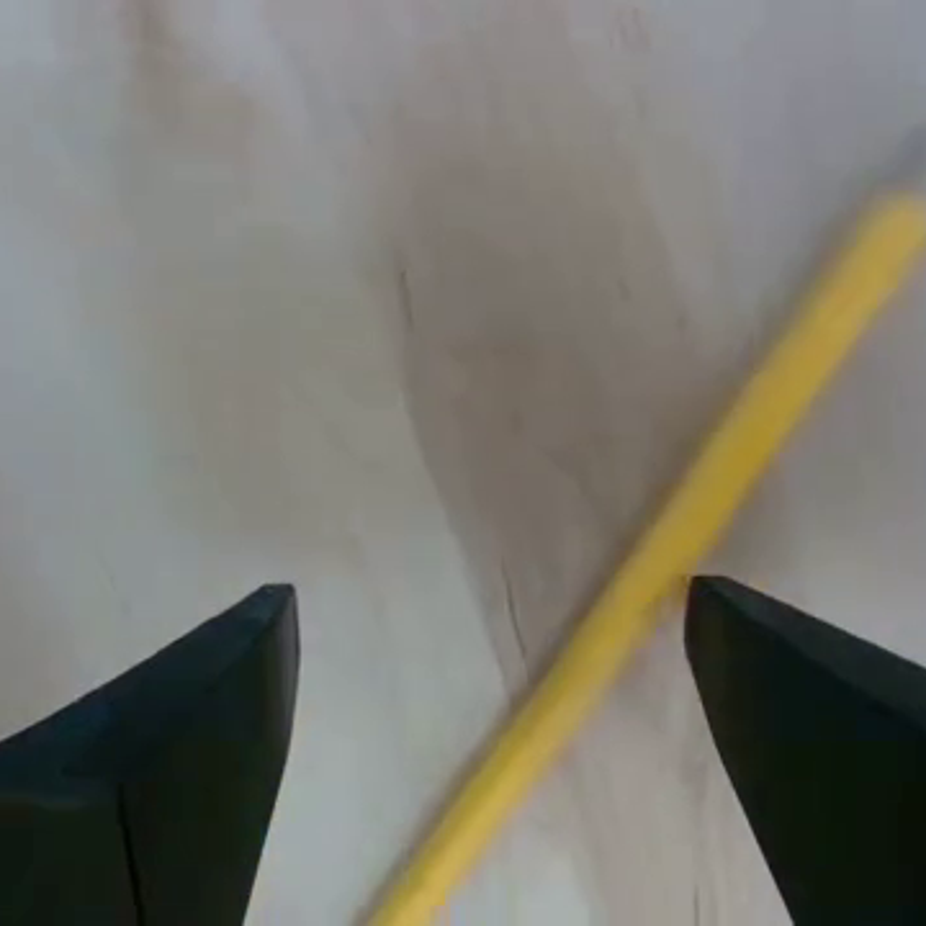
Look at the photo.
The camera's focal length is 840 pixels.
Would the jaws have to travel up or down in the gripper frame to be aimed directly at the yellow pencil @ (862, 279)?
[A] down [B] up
[B]
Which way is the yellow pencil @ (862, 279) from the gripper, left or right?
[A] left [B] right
[B]
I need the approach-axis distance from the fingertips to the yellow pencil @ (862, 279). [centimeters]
0.8 centimeters
